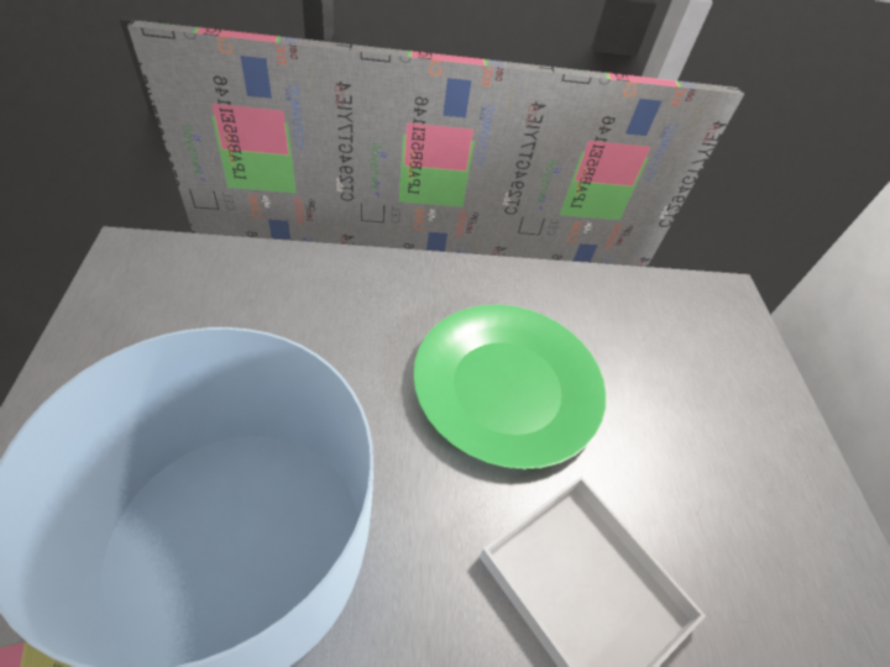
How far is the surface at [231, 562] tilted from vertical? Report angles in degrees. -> about 90°
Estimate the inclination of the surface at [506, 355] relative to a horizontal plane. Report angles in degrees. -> about 0°
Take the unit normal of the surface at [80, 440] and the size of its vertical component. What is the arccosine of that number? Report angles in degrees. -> about 89°
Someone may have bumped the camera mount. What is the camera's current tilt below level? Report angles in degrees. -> about 51°
